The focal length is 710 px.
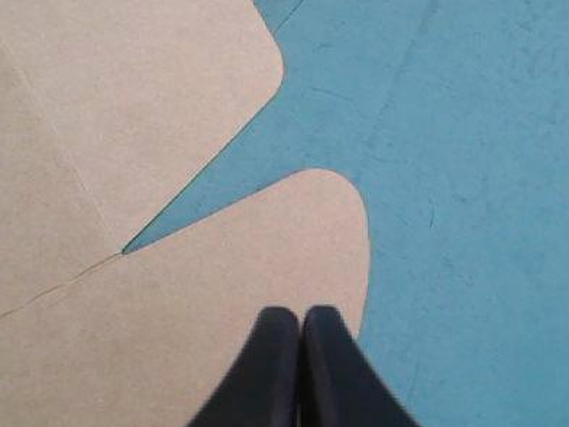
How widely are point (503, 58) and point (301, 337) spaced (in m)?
0.249

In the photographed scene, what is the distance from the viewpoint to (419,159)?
305 mm

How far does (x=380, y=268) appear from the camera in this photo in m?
0.294

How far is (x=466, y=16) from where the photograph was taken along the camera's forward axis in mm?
319

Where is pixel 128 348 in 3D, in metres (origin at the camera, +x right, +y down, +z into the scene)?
(-0.057, 0.049, 0.266)

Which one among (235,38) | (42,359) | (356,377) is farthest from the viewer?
(235,38)

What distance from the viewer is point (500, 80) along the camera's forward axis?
317 millimetres

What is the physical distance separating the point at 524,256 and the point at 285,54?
133 mm

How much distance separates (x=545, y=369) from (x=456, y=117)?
0.111 metres

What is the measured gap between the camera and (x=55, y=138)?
272 millimetres

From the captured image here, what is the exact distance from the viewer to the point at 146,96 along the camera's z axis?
0.925ft

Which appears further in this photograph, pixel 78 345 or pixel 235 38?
pixel 235 38

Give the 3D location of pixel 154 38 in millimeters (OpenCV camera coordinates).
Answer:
(-53, -71, 286)

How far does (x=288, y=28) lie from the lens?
0.993 feet

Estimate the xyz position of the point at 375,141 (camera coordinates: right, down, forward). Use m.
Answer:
(0.039, -0.031, 0.302)

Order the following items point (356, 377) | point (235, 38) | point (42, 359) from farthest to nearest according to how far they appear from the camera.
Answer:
1. point (235, 38)
2. point (42, 359)
3. point (356, 377)

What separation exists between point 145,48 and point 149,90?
0.058 ft

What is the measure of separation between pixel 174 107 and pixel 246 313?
0.282 ft

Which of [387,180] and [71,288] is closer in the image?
[71,288]

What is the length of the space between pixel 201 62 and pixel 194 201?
0.190ft

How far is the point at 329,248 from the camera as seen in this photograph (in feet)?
0.953

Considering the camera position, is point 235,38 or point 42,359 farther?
point 235,38

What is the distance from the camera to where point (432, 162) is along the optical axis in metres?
0.305
